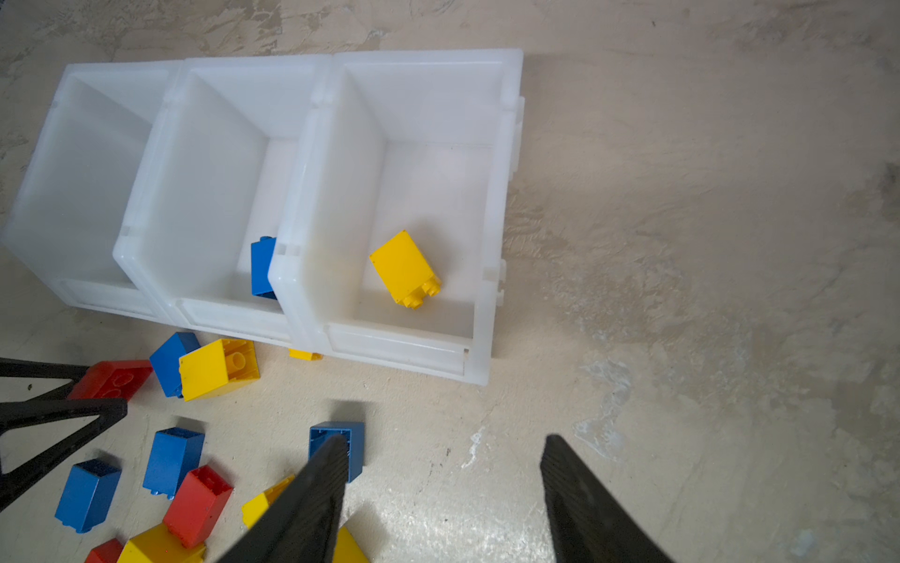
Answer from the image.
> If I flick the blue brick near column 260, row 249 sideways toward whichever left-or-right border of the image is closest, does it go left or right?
Left
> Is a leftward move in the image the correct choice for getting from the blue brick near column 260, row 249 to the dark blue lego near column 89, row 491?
Yes
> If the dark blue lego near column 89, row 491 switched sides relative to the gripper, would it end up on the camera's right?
Yes
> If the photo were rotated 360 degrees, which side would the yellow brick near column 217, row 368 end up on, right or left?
Left
